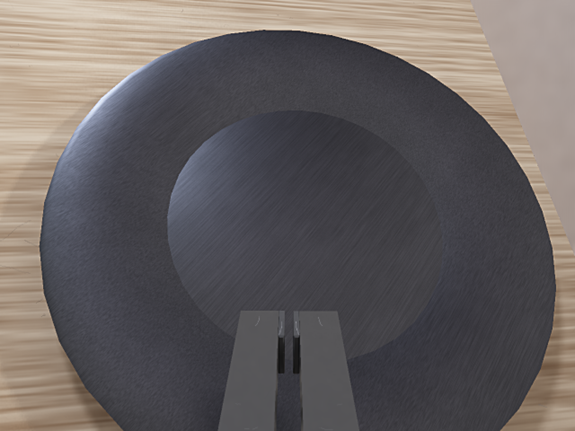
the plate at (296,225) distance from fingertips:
8.4 cm
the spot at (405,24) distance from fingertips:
26.5 cm
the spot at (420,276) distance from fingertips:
10.1 cm
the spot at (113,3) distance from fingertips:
25.8 cm
